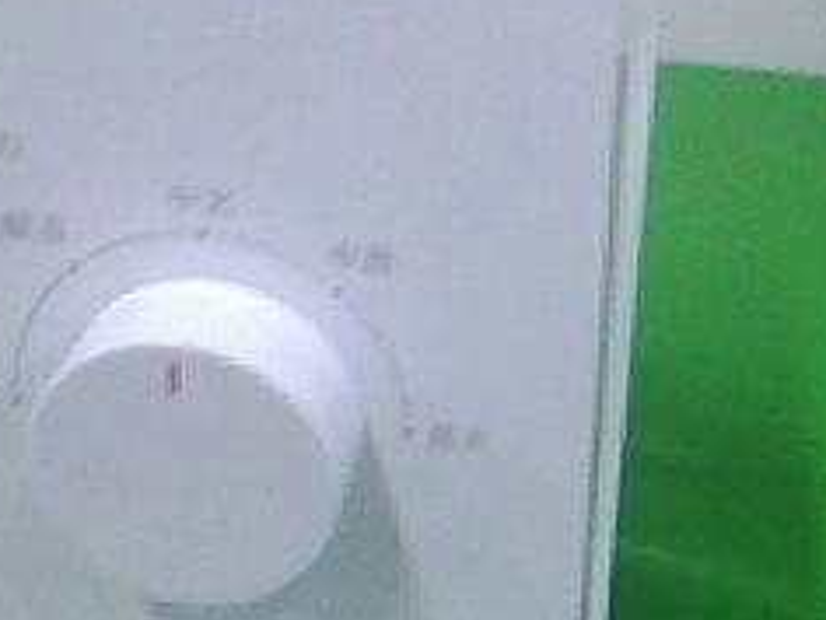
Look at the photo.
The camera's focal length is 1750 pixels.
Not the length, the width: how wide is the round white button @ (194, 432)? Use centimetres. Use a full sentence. The round white button @ (194, 432) is approximately 3.4 centimetres in width.
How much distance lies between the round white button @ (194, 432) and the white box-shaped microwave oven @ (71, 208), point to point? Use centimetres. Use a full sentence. The 3D distance between the round white button @ (194, 432) and the white box-shaped microwave oven @ (71, 208) comes to 2.9 centimetres.
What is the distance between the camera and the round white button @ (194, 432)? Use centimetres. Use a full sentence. The camera sees the round white button @ (194, 432) at a depth of 19.9 centimetres.
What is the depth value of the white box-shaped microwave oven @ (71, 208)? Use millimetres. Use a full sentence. In this image, the depth of the white box-shaped microwave oven @ (71, 208) is roughly 200 millimetres.
